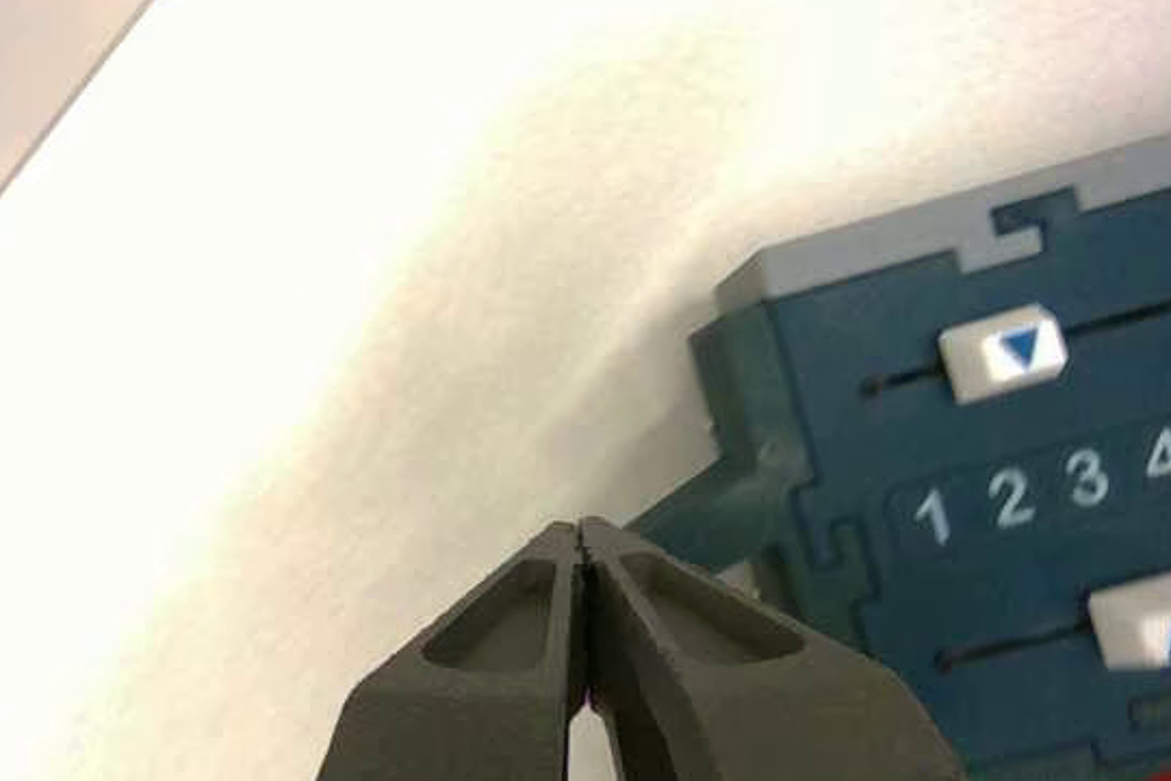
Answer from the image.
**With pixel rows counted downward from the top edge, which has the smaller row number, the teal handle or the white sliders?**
The white sliders

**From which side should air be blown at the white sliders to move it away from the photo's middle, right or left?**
Left

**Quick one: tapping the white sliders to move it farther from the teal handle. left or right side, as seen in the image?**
Left

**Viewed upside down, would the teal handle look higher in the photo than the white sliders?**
Yes

